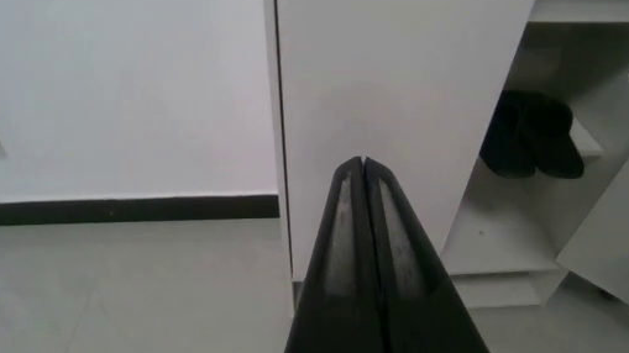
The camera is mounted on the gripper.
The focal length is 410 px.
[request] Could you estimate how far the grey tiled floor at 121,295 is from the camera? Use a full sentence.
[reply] The distance between the lens and the grey tiled floor at 121,295 is 754 millimeters.
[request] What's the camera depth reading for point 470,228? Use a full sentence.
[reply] The camera is separated from point 470,228 by 703 millimeters.
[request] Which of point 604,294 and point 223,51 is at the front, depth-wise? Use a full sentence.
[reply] Checking point 604,294 against point 223,51, the one with less depth is point 223,51.
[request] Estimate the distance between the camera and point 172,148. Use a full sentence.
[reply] By my estimate, point 172,148 is 755 millimeters from the camera.
